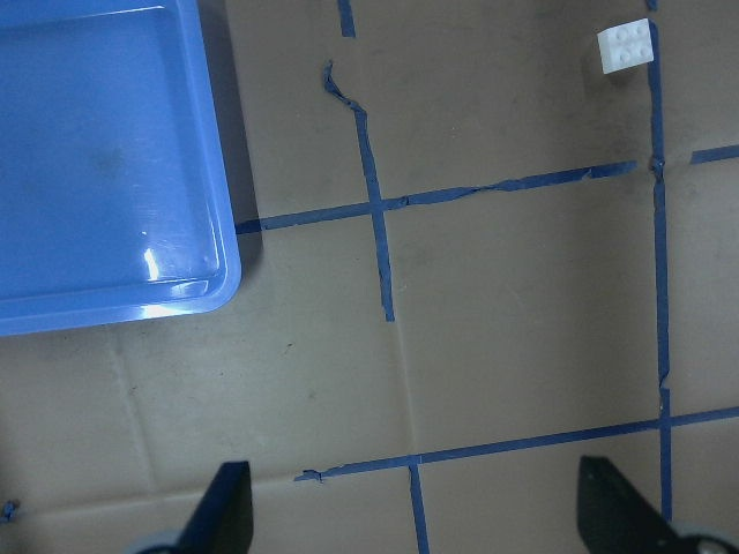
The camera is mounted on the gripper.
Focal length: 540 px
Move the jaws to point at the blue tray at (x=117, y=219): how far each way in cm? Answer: I'd say 22.7 centimetres to the left and 7.3 centimetres up.
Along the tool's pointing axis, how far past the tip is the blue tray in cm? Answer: 30.0 centimetres or so.
